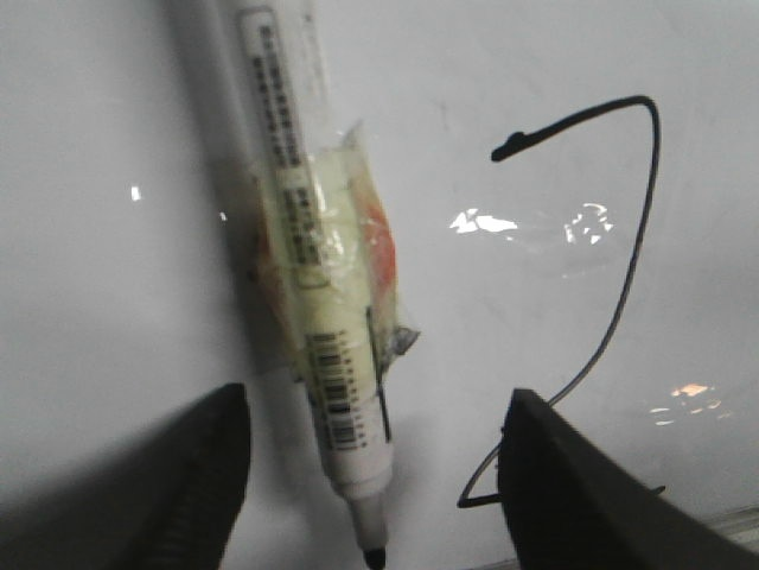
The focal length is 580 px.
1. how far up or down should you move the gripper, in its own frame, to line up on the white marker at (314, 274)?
Up 0.035 m
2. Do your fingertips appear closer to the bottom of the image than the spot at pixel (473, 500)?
No
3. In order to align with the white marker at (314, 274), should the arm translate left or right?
Left
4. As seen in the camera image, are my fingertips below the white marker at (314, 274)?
Yes
